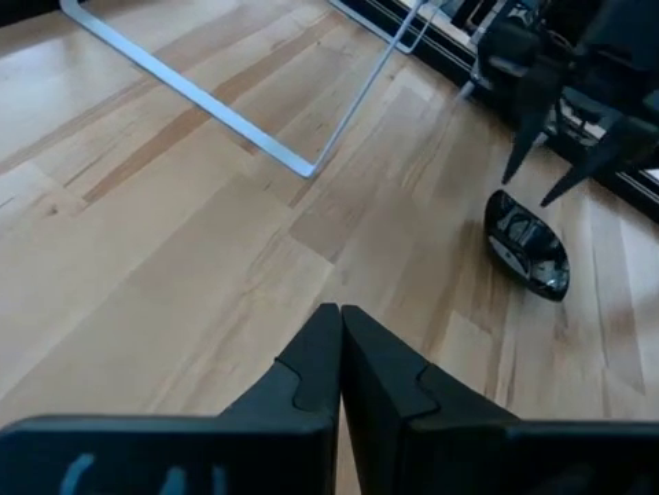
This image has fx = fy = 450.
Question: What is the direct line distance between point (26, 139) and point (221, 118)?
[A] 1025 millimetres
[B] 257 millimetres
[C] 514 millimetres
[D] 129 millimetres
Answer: D

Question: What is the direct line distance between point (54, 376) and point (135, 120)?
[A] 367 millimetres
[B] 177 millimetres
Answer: B

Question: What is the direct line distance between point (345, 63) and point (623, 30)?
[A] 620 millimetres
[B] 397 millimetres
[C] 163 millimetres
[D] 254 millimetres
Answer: D

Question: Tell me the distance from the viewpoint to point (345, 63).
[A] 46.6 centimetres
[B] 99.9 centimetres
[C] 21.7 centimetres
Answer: A

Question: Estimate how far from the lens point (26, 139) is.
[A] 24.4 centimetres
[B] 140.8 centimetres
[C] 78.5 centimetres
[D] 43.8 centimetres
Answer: A

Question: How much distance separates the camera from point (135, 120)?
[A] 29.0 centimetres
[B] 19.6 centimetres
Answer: A

